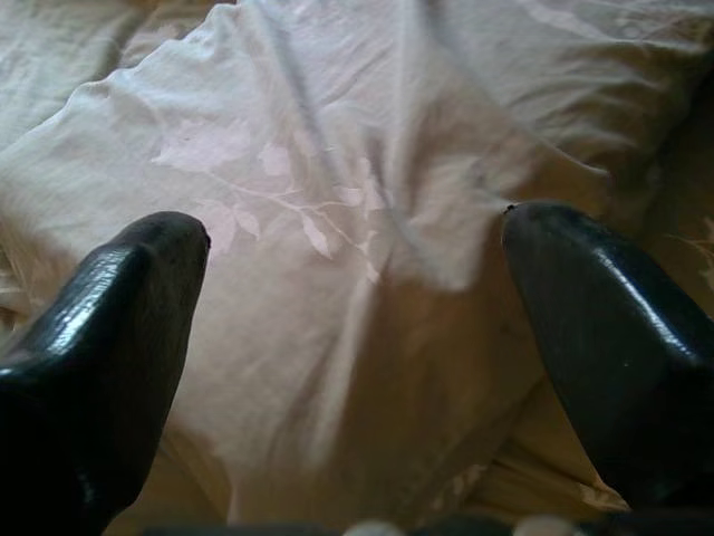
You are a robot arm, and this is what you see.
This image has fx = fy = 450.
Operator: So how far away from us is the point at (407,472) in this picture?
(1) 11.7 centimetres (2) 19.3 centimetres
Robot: 2
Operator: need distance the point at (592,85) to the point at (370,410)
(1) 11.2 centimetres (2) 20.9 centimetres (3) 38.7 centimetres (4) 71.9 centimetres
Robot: 2
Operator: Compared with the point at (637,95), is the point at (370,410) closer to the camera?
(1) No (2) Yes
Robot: 2
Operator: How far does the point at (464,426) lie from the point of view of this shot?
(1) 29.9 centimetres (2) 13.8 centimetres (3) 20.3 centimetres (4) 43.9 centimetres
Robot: 3
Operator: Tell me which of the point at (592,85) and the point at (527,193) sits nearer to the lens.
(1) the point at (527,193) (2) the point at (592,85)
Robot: 1
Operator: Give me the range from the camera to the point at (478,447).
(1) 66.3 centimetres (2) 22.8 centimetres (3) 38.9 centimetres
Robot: 2
